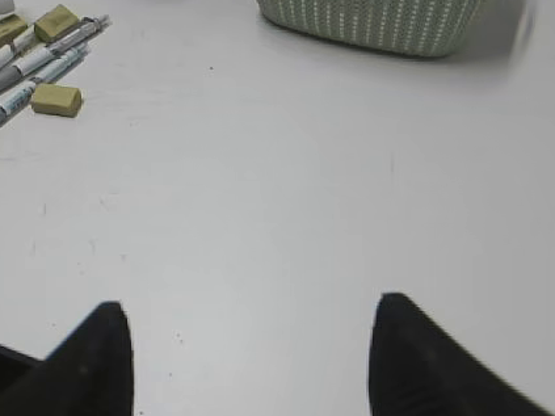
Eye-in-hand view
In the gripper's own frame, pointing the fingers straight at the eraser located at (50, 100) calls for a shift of 145 millimeters left and 52 millimeters down.
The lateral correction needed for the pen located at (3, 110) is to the left.
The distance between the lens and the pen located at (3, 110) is 487 millimeters.
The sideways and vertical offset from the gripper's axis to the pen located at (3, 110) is 181 millimeters left and 60 millimeters down.
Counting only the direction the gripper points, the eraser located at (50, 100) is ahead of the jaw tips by 382 millimeters.
